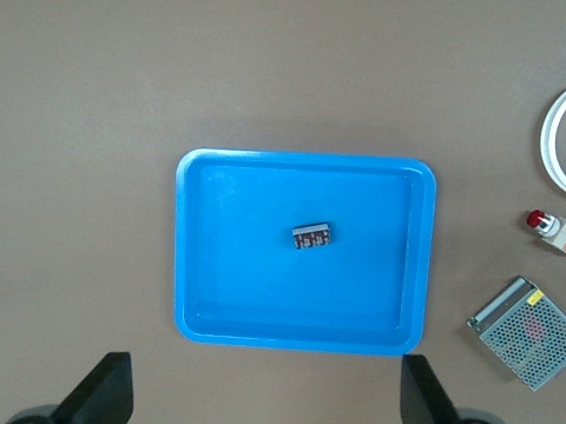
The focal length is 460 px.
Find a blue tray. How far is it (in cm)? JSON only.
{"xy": [344, 296], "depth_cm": 63.5}
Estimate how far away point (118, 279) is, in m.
0.646
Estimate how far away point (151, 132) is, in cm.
61.6
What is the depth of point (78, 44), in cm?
60.5
